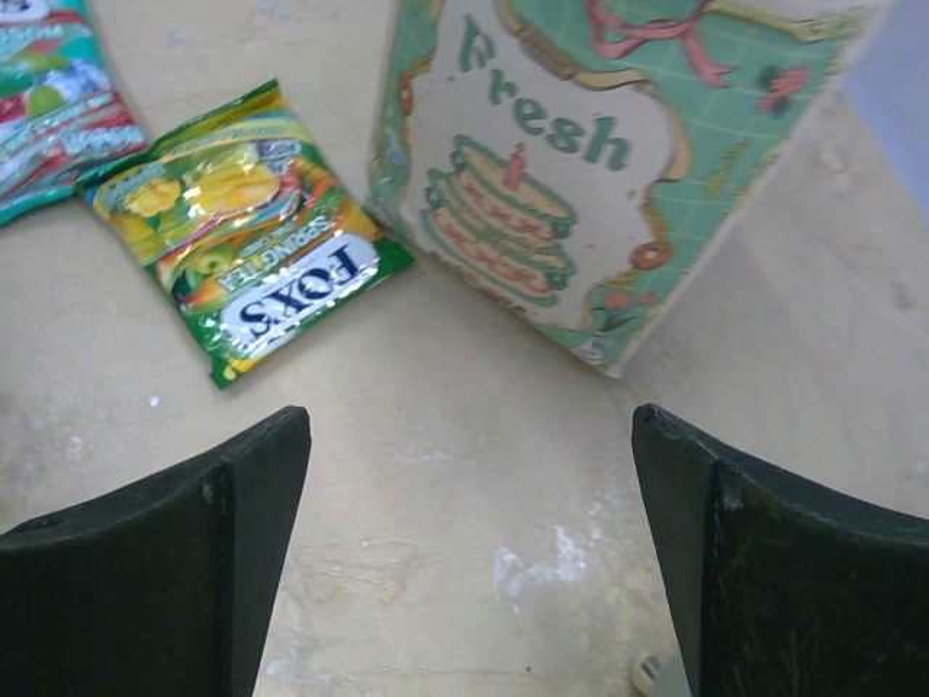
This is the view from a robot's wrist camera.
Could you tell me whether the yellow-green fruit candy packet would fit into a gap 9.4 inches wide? Yes.
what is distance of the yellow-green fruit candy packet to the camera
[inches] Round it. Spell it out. Thirteen inches.
